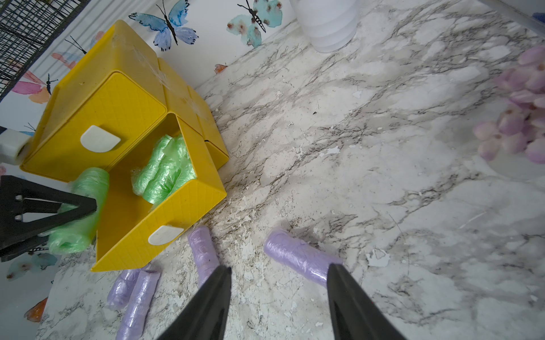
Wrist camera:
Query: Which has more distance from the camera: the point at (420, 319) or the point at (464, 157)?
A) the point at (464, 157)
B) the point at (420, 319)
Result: A
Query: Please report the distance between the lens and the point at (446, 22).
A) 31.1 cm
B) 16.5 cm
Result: A
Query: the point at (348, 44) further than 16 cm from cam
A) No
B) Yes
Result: B
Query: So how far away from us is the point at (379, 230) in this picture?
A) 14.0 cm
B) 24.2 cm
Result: B
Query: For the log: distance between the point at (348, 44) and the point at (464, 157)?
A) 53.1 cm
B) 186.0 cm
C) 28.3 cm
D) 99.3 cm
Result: C
